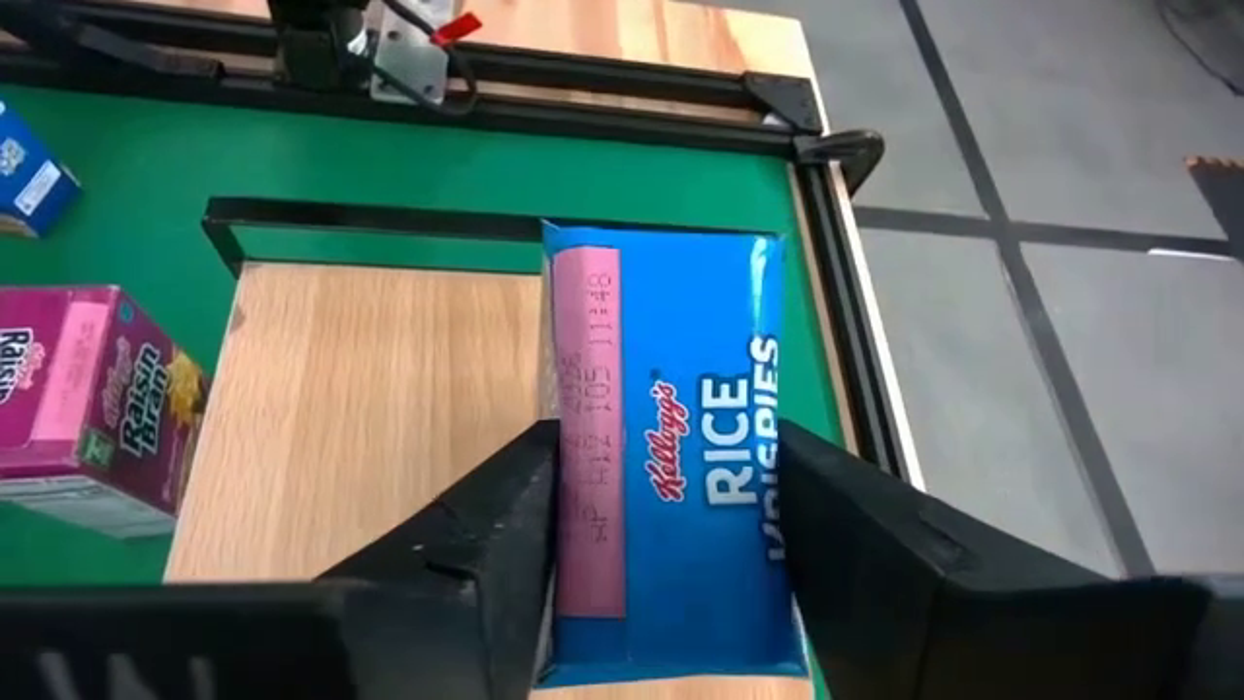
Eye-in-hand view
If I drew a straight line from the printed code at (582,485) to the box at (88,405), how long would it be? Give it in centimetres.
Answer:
22.5 cm
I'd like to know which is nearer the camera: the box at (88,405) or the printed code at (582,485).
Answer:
the printed code
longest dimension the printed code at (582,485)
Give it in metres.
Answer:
0.054 m
